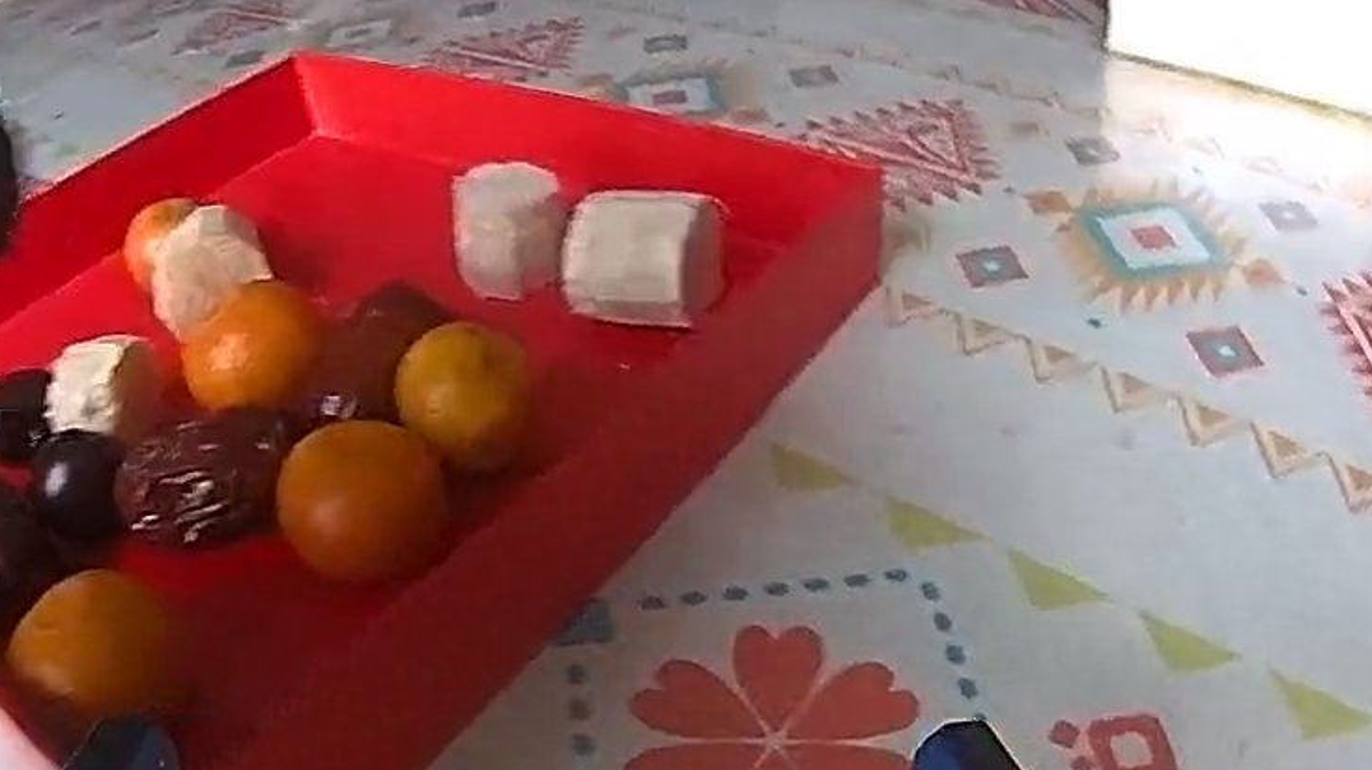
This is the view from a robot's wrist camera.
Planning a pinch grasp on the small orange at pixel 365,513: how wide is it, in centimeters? 3.4 cm
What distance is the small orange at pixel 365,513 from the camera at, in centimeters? 22.0 cm
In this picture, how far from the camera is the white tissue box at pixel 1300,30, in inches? 13.6 in
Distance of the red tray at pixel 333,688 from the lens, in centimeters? 17.3 cm
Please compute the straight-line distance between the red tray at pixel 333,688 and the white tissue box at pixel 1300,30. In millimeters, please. 409 mm
